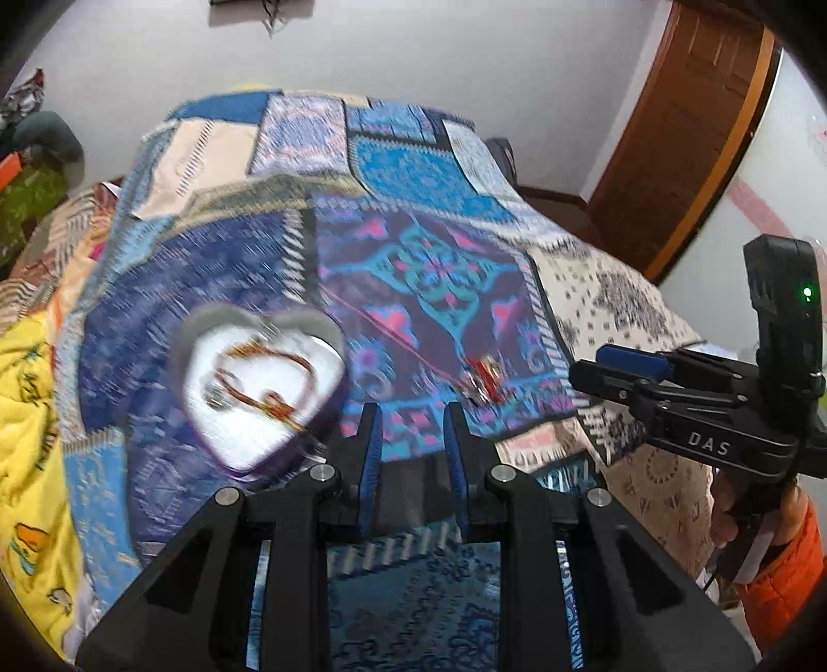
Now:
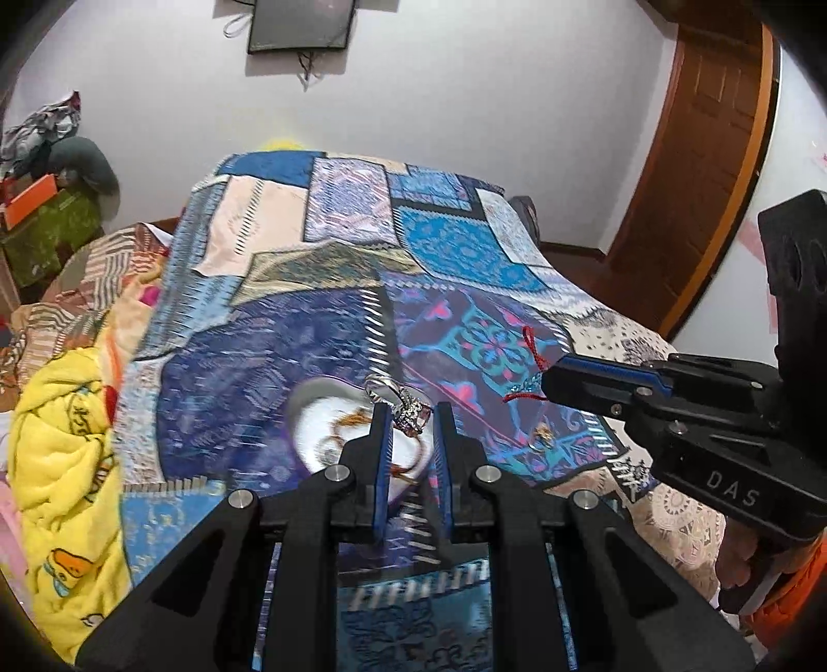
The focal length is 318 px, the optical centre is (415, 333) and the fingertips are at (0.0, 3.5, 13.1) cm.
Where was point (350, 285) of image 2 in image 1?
[275, 207]
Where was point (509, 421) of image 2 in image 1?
[452, 356]
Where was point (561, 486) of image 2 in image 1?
[517, 439]
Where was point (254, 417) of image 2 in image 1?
[153, 355]
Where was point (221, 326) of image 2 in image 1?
[141, 264]
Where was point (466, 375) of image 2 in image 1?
[398, 299]
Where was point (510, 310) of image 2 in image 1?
[464, 233]
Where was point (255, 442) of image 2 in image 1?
[152, 382]
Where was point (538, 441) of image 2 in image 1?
[488, 381]
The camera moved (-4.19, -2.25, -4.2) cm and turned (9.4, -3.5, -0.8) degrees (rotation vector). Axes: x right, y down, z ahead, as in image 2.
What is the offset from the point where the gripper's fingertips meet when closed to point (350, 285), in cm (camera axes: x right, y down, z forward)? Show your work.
In image 1: (275, 207)
Lens distortion: too large to triangulate
Depth ≈ 31.4 cm
Right of the camera ≈ -6.5 cm
Down from the camera ≈ -4.9 cm
From the fingertips = (right, down, depth) − fingertips = (-6.5, -4.9, 31.4) − (0.0, 3.5, 13.1) = (-6.5, -8.4, 18.3) cm
Between the fingers? no
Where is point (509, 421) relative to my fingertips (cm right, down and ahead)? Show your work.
In image 1: (452, 356)
Lens distortion: too large to triangulate
Depth ≈ 25.8 cm
Right of the camera ≈ 8.2 cm
Down from the camera ≈ 7.5 cm
From the fingertips = (right, down, depth) − fingertips = (8.2, 7.5, 25.8) − (0.0, 3.5, 13.1) = (8.2, 4.0, 12.7) cm
Between the fingers? no
